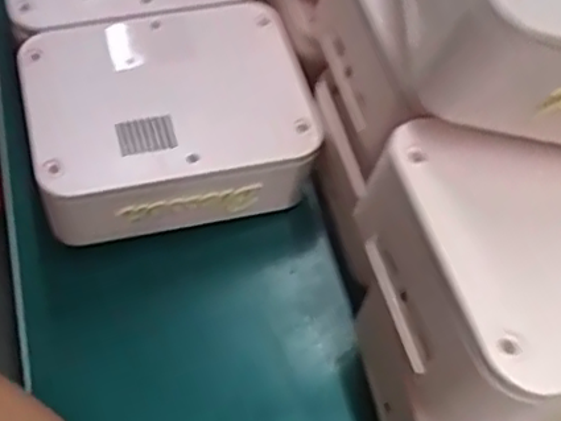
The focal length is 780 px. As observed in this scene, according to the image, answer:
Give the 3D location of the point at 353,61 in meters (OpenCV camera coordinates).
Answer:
(0.028, -0.059, 0.313)

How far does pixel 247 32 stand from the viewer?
380mm

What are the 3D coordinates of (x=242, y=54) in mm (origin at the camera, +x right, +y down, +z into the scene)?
(-19, -75, 373)

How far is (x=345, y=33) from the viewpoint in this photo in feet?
1.042

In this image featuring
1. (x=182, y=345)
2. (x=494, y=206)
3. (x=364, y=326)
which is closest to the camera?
(x=494, y=206)

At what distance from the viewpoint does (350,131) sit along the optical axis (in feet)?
1.064

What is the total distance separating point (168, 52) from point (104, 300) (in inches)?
5.70

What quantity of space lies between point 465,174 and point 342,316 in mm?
123

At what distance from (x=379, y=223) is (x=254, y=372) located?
205 millimetres

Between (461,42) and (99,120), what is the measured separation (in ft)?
0.648

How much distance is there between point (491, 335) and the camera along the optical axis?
0.733 ft

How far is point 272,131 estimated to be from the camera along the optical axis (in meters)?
0.347

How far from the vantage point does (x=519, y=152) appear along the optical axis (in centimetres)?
25.9

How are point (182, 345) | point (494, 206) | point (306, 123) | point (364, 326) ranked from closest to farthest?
point (494, 206)
point (364, 326)
point (306, 123)
point (182, 345)

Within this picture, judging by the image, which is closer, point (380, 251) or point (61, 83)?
point (380, 251)

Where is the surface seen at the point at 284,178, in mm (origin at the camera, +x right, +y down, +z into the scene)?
(1, -14, 353)

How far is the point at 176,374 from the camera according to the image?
0.455 meters

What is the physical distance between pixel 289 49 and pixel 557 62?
6.63 inches

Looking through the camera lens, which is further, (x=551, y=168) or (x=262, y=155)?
(x=262, y=155)

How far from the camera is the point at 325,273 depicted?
1.185 ft

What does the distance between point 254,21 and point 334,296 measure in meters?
0.140

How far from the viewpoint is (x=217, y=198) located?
0.348 metres
